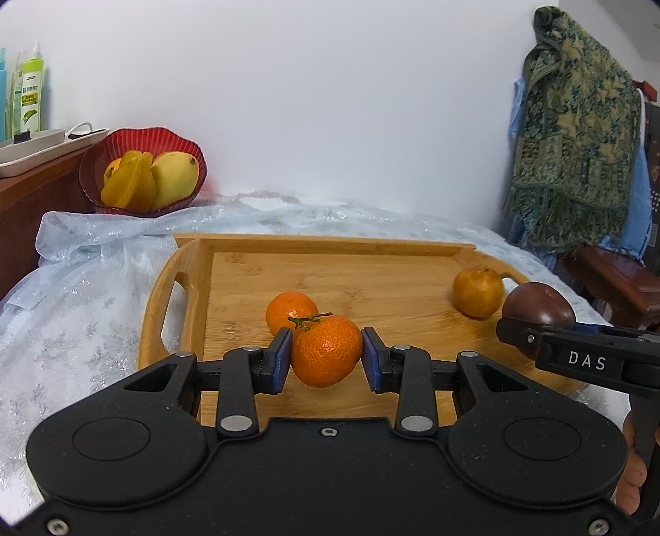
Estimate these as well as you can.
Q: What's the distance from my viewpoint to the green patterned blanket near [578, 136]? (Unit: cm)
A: About 53.3 centimeters
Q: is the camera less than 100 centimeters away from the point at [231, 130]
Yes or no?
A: Yes
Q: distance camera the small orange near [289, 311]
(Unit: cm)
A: About 20.8 centimeters
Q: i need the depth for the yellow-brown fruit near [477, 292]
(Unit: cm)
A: About 25.9 centimeters
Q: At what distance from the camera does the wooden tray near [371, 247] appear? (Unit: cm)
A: About 35.6 centimeters
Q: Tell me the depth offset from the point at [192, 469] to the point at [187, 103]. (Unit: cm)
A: About 45.8 centimeters
